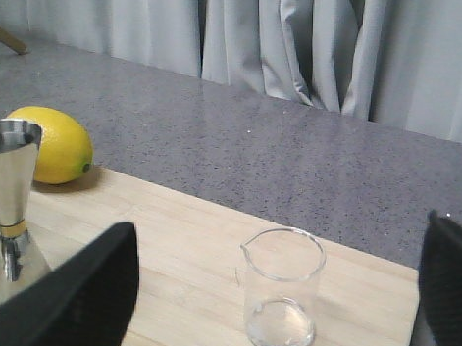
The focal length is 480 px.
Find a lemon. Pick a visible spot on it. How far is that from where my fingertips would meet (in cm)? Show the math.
Where the fingertips would meet: pixel (289, 253), depth ≈ 11.7 cm
Lemon: pixel (66, 150), depth ≈ 40.8 cm
Ahead = object depth - fingertip depth = 40.8 - 11.7 = 29.1 cm
Right of the fingertips ≈ -18.7 cm
Down from the fingertips ≈ -0.8 cm
Distance = √(ahead² + right² + down²) = √(29.1² + (-18.7)² + (-0.8)²) = 34.6 cm
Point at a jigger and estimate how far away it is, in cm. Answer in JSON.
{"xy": [5, 143], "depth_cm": 29.4}
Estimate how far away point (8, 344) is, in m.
0.066
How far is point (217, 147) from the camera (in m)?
0.569
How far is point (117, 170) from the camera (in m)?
0.504
